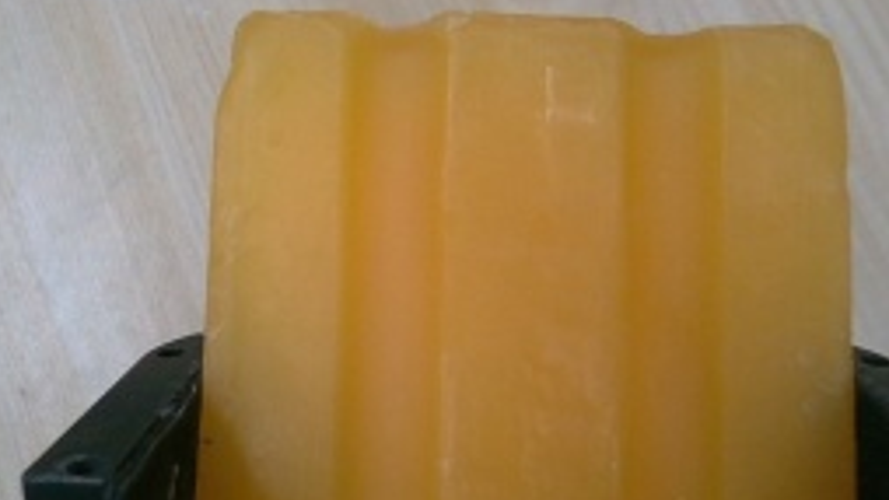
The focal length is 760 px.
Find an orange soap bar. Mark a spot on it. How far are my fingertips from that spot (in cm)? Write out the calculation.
Where the fingertips would meet: pixel (492, 362), depth ≈ 11.2 cm
Orange soap bar: pixel (516, 372), depth ≈ 7.7 cm
Ahead = object depth − fingertip depth = 7.7 − 11.2 = -3.5 cm
Right of the fingertips ≈ 0.0 cm
Down from the fingertips ≈ -0.1 cm
Straight-line distance = √(ahead² + right² + down²) = √((-3.5)² + 0.0² + (-0.1)²) = 3.5 cm
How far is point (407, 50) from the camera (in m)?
0.08
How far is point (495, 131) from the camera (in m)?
0.08
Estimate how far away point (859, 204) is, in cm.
17.9
